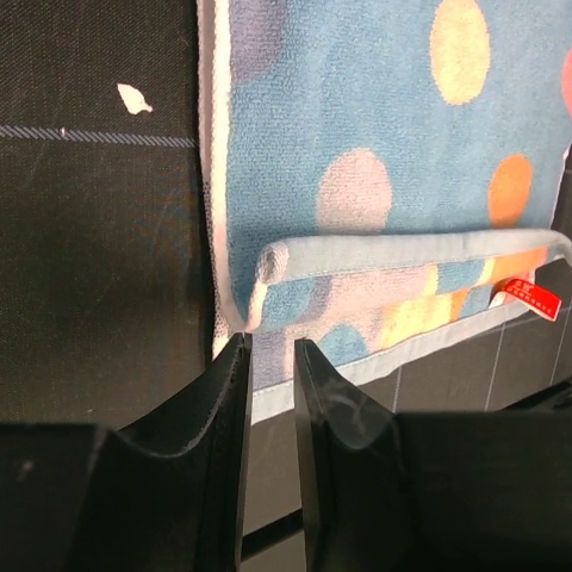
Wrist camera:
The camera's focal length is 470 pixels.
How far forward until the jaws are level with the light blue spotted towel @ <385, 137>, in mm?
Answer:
95 millimeters
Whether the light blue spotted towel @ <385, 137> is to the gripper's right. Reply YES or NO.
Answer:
YES
